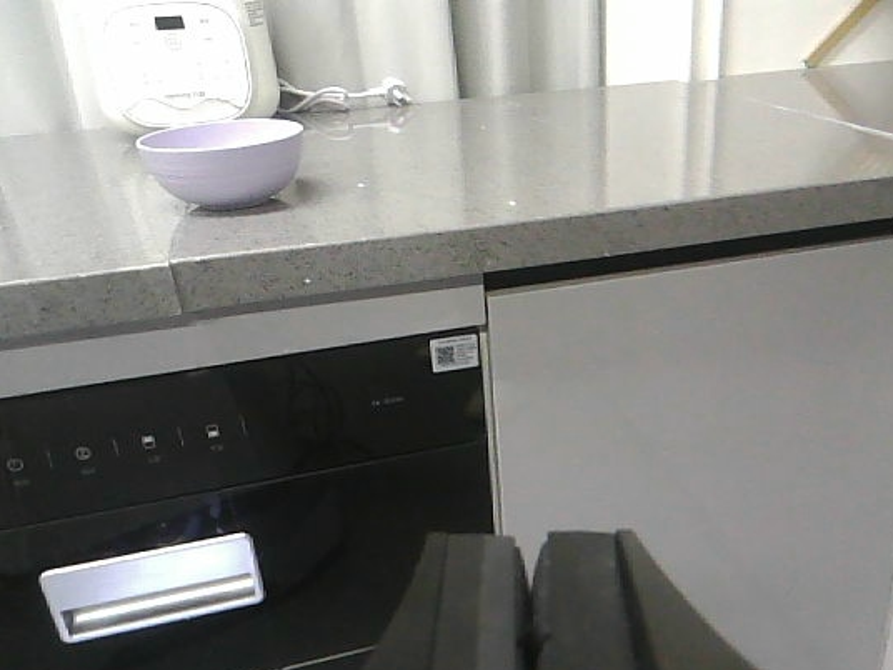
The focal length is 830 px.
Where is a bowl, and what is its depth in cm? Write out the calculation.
Pixel: (227, 165)
Edge pixels: (152, 174), (299, 156)
Size in pixels = sqrt((299 - 152)^2 + (174 - 156)^2) = 148 px
True size ≈ 11.6 cm
Distance from the camera = focal length * true size / size in pixels = 830 * 11.6 / 148 = 65.1 cm
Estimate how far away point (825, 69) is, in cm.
132.7
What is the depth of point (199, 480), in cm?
68.1
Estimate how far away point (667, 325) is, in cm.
74.1
